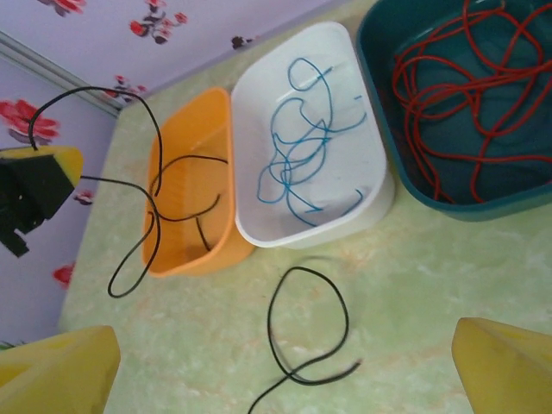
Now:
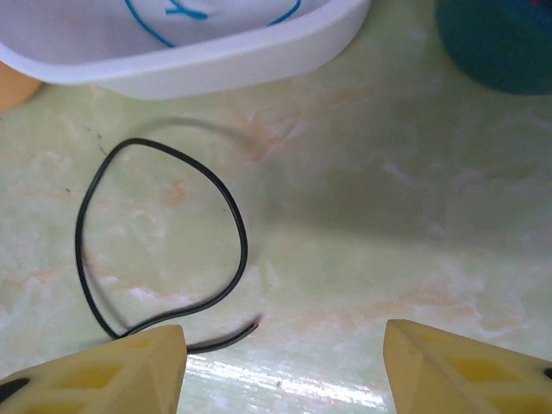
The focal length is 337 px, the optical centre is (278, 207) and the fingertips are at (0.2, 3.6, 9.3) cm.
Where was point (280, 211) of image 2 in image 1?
[366, 298]
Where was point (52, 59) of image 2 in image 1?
[264, 239]
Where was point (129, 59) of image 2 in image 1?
[297, 234]
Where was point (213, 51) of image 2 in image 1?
[332, 224]
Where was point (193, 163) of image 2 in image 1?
[322, 276]
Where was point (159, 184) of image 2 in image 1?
[306, 289]
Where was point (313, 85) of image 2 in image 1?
[376, 231]
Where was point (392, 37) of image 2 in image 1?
[411, 202]
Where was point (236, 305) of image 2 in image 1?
[348, 353]
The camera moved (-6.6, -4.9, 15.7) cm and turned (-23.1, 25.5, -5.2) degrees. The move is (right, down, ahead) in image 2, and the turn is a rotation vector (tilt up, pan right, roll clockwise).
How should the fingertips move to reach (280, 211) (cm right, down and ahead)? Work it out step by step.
Same point in image 1: (366, 298)
Lens distortion: small
Corrected for the turn = (366, 298) rotated by (23.1, -25.5, 5.2) degrees = (209, 158)
Parallax in x = 209 - 280 = -71 px
Pixels from centre = 209 - 278 = -69 px
Depth = (focal length * move right - pixels from centre * move ahead) / parallax = (337 * (-6.6) - (-69) * 15.7) / (-71) = (-2224.2 - (-1083.3)) / (-71) = -1140.9 / (-71) = 16.1 cm
Right of the camera = (x - centre x) * depth / focal length = (280 - 278) * 16.1 / 337 = 0.1 cm
Down from the camera = (y - centre y) * depth / focal length = (211 - 207) * 16.1 / 337 = 0.2 cm
Offset = (right, down, depth) - fingertips = (0.1, 0.2, 16.1) - (0.2, 3.6, 9.3) = (-0.1, -3.4, 6.8) cm
Between the fingers? no
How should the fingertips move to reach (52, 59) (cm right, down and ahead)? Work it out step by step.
Same point in image 1: (264, 239)
Lens distortion: too large to triangulate
Depth ≈ 12.7 cm
Right of the camera ≈ -8.7 cm
Down from the camera ≈ -5.7 cm
Offset = (right, down, depth) - fingertips = (-8.7, -5.7, 12.7) - (0.2, 3.6, 9.3) = (-8.9, -9.3, 3.4) cm
Between the fingers? no
